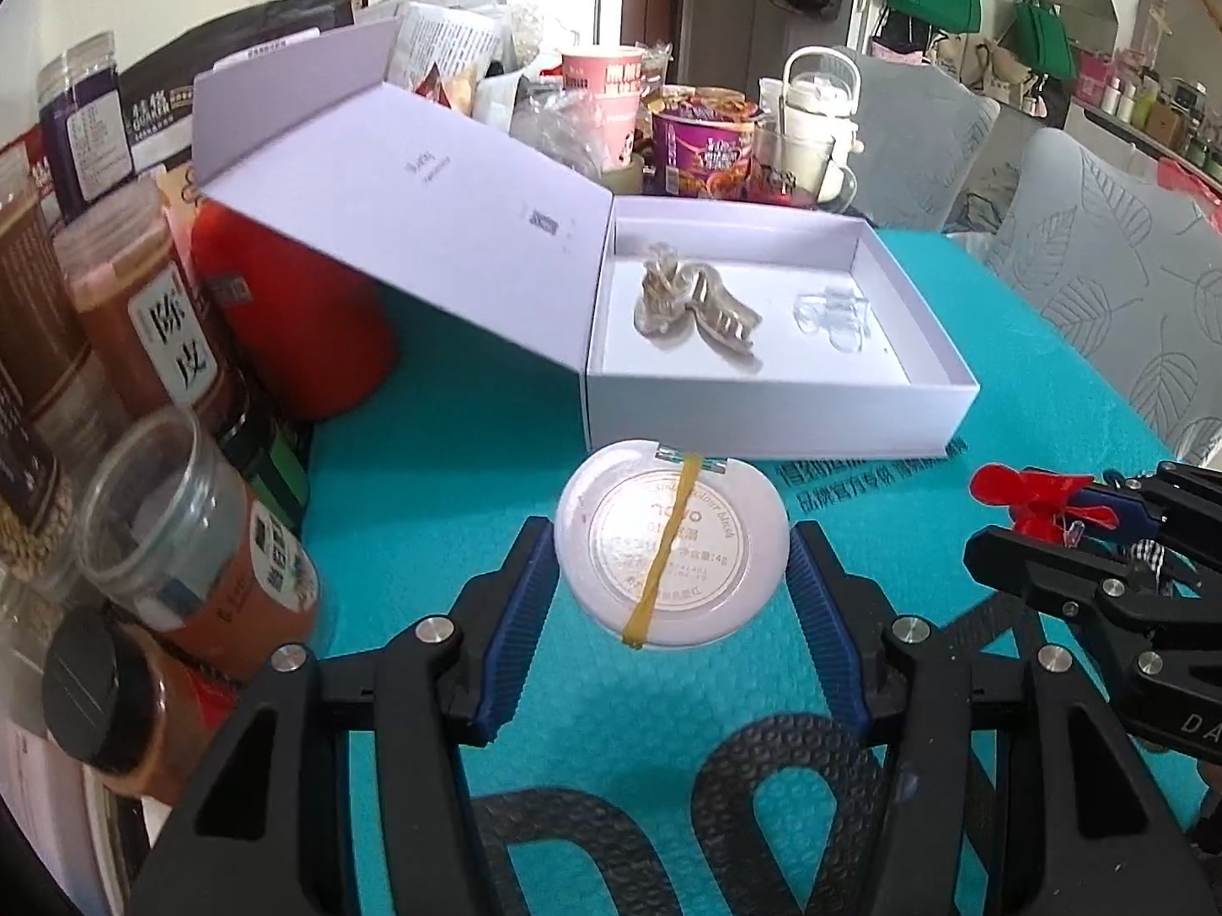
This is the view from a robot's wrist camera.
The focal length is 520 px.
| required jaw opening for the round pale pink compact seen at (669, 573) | 2 in |
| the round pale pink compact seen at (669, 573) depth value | 4 in |
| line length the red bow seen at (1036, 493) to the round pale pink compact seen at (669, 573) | 4 in |
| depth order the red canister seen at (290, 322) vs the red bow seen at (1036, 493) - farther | the red canister |
